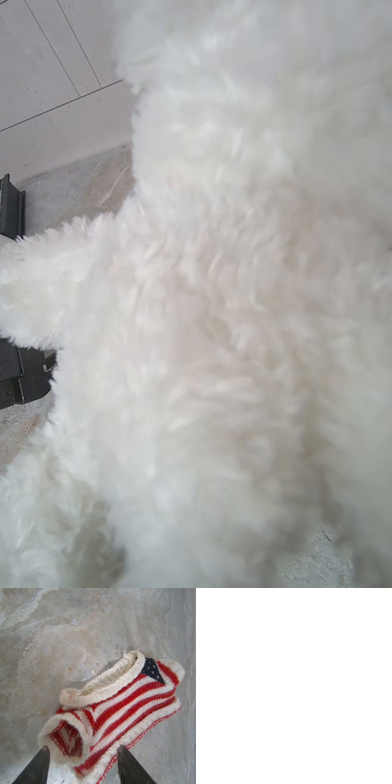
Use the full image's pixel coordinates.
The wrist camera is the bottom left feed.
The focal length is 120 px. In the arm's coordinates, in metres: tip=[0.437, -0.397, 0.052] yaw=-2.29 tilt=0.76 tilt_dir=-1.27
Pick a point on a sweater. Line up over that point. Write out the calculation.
Sweater: at (122, 701)
Spot straight below the gripper: (71, 744)
Offset right in the image ≈ 0.068 m
Offset up in the image ≈ 0.037 m
Image right, in the arm's axes = (cos(yaw), sin(yaw)) = (cos(-2.29), sin(-2.29)) = (-0.659, -0.752)
Image up, in the arm's axes = (-sin(yaw), cos(yaw)) = (0.752, -0.659)
Move = offset right * image right + offset up * image up = 0.068 * (-0.659, -0.752) + 0.037 * (0.752, -0.659) = (-0.017, -0.076) m
Target = tip + move = (0.437, -0.397) + (-0.017, -0.076) = (0.420, -0.473) m
Length of the move = sqrt((-0.017)^2 + (-0.076)^2) = 0.078 m
Lined up before moving (within 0.02 m)? 0.078 >= 0.02, so no
